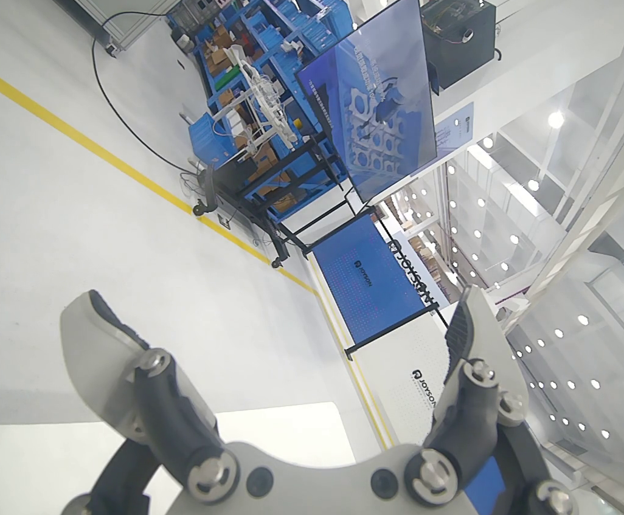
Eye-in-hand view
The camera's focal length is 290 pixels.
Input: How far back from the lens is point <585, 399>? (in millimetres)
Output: 5612 millimetres
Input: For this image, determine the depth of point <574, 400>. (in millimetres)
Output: 5698 millimetres
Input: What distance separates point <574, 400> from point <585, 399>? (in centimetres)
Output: 23.4 centimetres
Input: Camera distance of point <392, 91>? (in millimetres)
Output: 2037 millimetres
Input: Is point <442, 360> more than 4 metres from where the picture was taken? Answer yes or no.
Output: no
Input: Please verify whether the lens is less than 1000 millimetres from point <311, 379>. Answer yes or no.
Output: no
